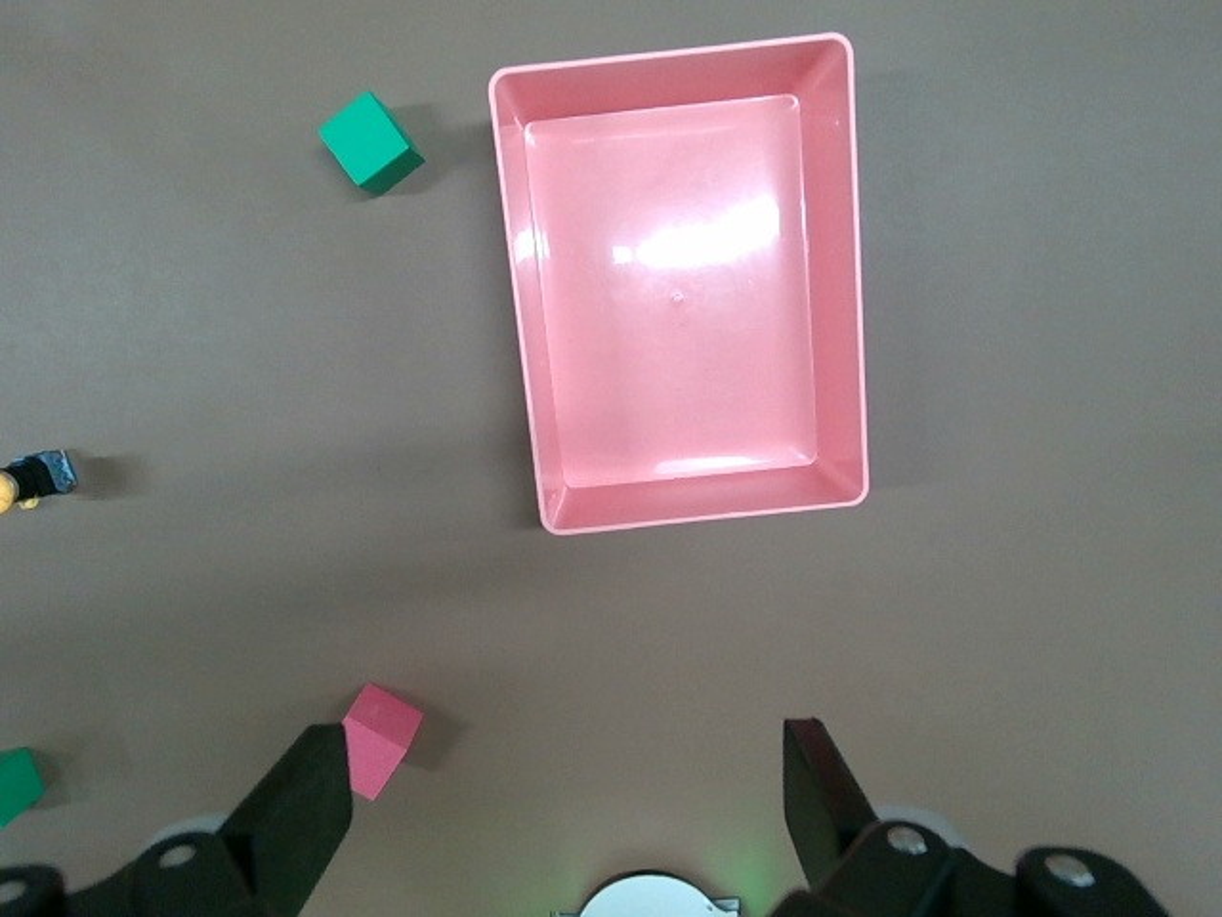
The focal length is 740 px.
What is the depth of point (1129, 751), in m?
0.688
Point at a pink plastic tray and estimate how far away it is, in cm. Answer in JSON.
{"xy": [680, 182], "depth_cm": 58.4}
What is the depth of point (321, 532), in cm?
64.5
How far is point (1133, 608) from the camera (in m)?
0.658
